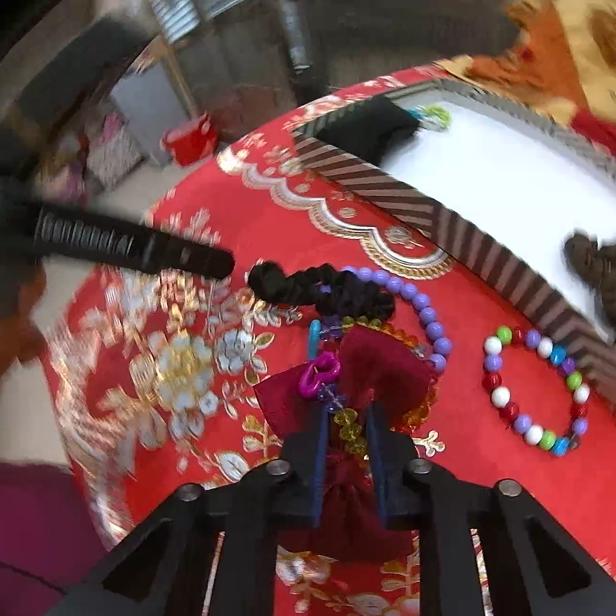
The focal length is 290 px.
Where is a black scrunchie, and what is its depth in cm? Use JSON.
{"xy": [352, 298], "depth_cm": 14.7}
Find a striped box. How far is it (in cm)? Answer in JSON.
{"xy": [568, 328], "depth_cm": 11.5}
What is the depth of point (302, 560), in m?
0.113
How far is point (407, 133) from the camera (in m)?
0.204
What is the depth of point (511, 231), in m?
0.169
